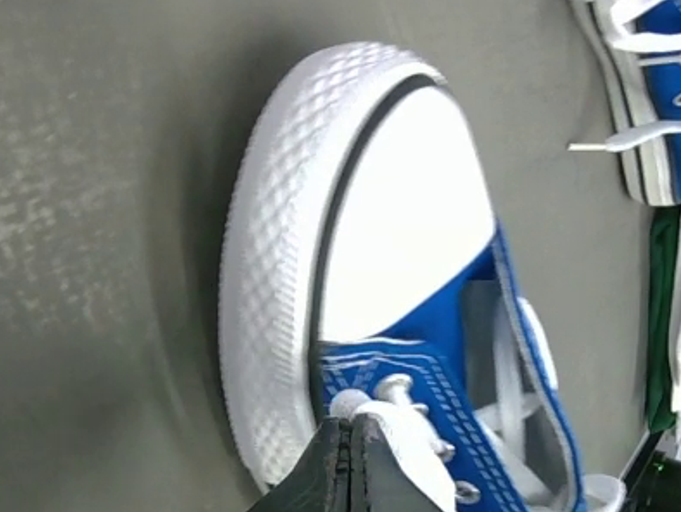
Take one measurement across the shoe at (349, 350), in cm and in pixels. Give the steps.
Physical span ≈ 8.3 cm
Edge pixels: (226, 404), (513, 280)
Apparent span = √((513 − 226)² + (404 − 280)²) = 313 px
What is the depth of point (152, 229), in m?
0.148
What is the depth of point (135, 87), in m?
0.138
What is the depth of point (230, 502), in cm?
18.7
